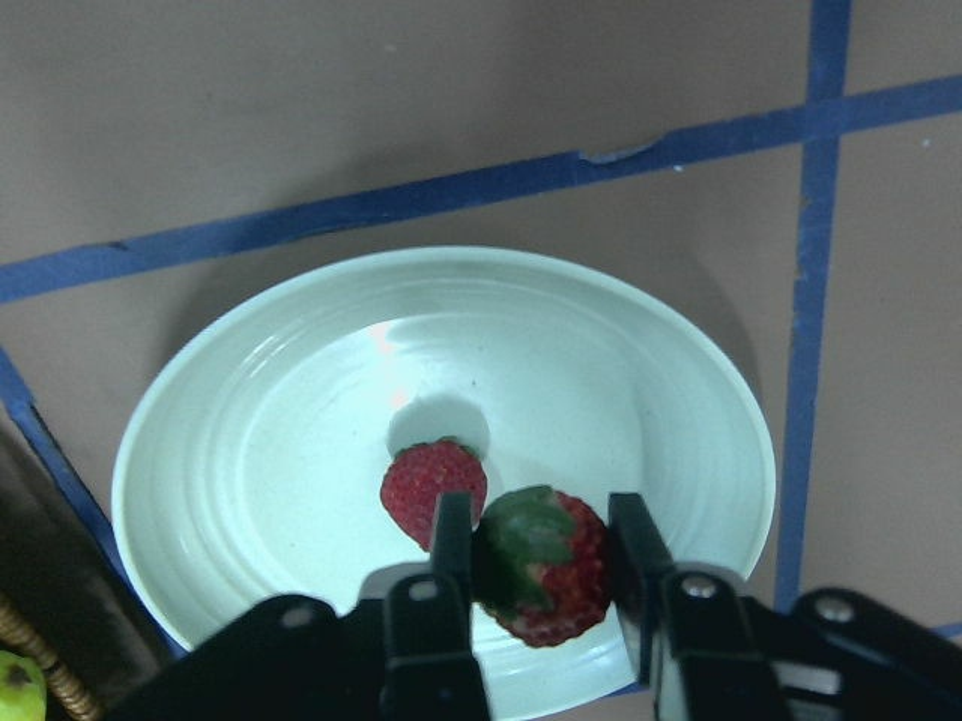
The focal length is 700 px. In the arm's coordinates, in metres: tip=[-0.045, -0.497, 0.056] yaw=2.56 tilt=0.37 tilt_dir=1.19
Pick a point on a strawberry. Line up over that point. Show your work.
Strawberry: pixel (538, 544)
Spot straight below the gripper: (543, 528)
Offset right in the picture: about -0.002 m
Offset up in the picture: about 0.009 m (as if seen from straight overhead; perspective puts the point's pixel below the landing spot)
Picture right, in the arm's axes = (cos(yaw), sin(yaw)) = (cos(2.56), sin(2.56)) = (-0.836, 0.549)
Picture up, in the arm's axes = (-sin(yaw), cos(yaw)) = (-0.549, -0.836)
Move = offset right * picture right + offset up * picture up = -0.002 * (-0.836, 0.549) + 0.009 * (-0.549, -0.836) = (-0.003, -0.009) m
Goal = tip + move = (-0.045, -0.497) + (-0.003, -0.009) = (-0.048, -0.506) m
Length of the move = sqrt((-0.003)^2 + (-0.009)^2) = 0.009 m
Lined up already (within 0.02 m)? 0.009 < 0.02, so yes
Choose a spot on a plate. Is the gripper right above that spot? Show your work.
Plate: pixel (582, 389)
Spot straight below the gripper: (543, 528)
Offset right in the picture: about 0.018 m
Offset up in the picture: about -0.002 m
Picture right, in the arm's axes = (cos(yaw), sin(yaw)) = (cos(2.56), sin(2.56)) = (-0.836, 0.549)
Picture up, in the arm's axes = (-sin(yaw), cos(yaw)) = (-0.549, -0.836)
Move = offset right * picture right + offset up * picture up = 0.018 * (-0.836, 0.549) + (-0.002) * (-0.549, -0.836) = (-0.014, 0.012) m
Goal = tip + move = (-0.045, -0.497) + (-0.014, 0.012) = (-0.059, -0.485) m
Length of the move = sqrt((-0.014)^2 + 0.012^2) = 0.018 m
Lined up (within 0.02 m)? 0.018 < 0.02, so yes
